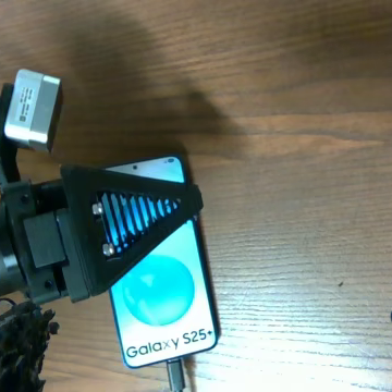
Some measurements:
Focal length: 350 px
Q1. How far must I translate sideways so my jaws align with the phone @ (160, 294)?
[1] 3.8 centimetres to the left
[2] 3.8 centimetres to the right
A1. [1]

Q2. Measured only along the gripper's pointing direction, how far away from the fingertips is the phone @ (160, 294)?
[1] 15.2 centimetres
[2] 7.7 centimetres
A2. [1]

